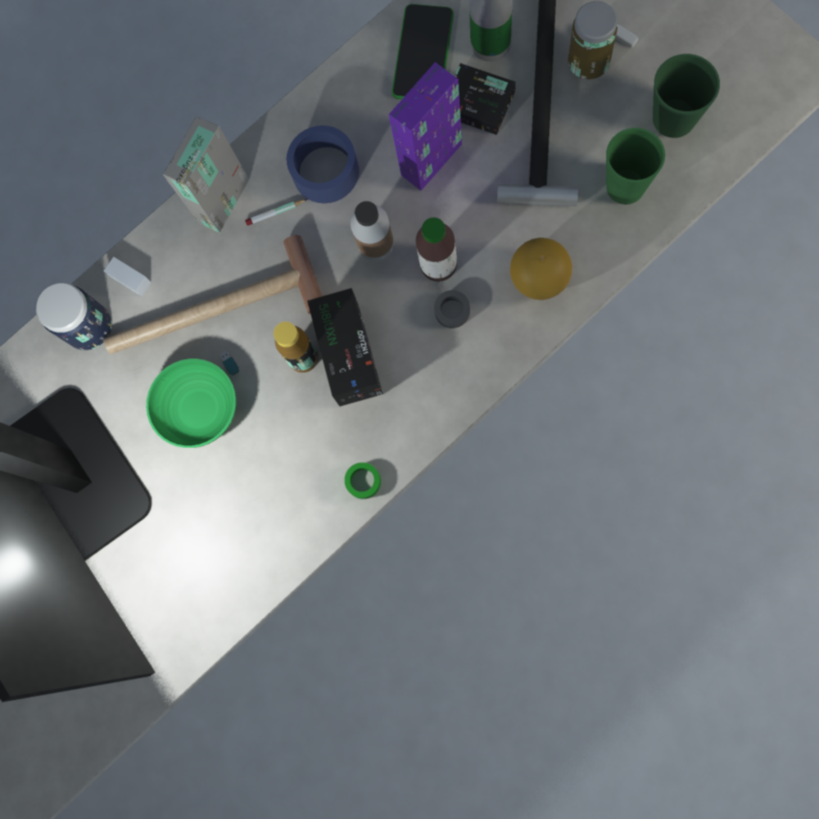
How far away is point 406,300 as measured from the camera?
4.745 feet

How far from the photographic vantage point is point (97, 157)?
97.59 inches

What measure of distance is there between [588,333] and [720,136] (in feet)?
2.866

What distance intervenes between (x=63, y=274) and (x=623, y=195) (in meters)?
1.497

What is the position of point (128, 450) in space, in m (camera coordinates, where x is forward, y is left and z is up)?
(1.435, 0.387, -0.056)

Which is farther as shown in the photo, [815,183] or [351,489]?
[815,183]

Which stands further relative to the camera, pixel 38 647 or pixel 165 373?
pixel 165 373

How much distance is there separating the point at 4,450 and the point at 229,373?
0.352m

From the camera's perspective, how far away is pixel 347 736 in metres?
2.176

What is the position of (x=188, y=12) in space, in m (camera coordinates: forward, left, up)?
(2.536, 0.537, 0.966)

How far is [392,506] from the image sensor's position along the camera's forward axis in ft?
7.422

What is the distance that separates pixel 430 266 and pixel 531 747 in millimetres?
1184

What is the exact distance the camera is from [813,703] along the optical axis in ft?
6.947

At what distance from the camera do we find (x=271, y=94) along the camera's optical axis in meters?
2.476

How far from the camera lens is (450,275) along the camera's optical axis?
1.440 meters

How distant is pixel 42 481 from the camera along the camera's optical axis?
1.305 metres
